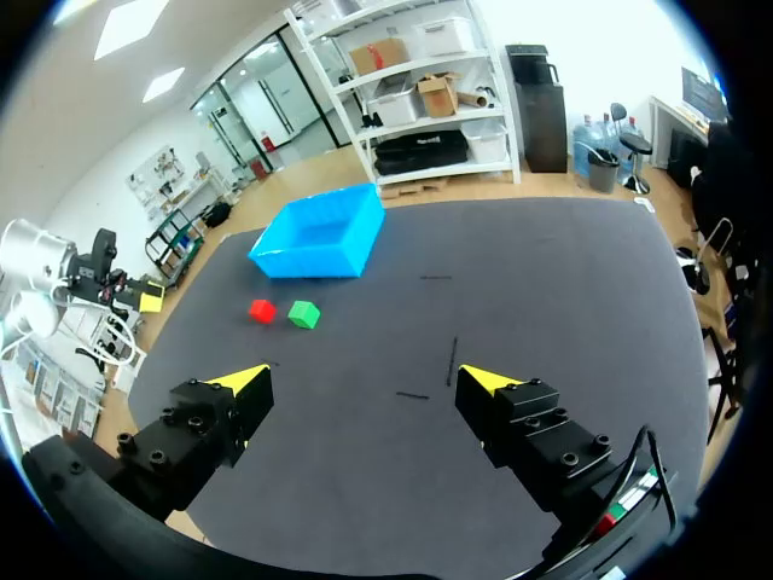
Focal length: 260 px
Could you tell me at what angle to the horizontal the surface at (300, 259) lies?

89°

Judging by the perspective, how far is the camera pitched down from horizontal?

47°

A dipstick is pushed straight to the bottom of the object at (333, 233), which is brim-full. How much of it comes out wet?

7.1cm

